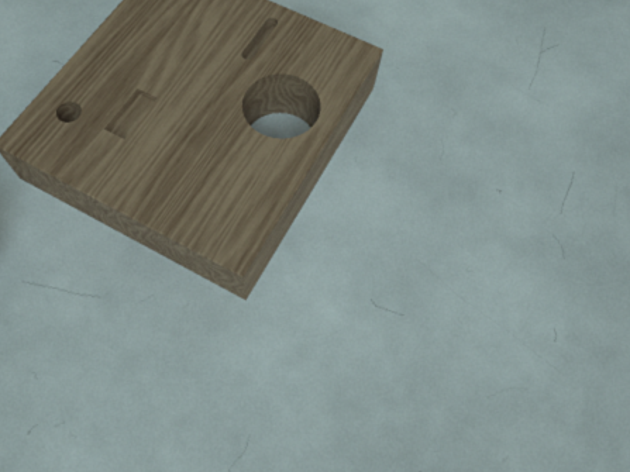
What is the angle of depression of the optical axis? About 66°
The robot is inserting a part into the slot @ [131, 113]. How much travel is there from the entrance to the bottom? About 0.4 centimetres
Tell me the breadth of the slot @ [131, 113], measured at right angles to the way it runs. About 1.0 centimetres
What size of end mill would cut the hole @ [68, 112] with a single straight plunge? About 1.0 centimetres
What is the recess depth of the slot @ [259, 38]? About 0.6 centimetres
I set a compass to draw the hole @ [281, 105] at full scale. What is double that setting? About 3.3 centimetres
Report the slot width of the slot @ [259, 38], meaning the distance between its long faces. About 0.5 centimetres
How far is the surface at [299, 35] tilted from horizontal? About 0°
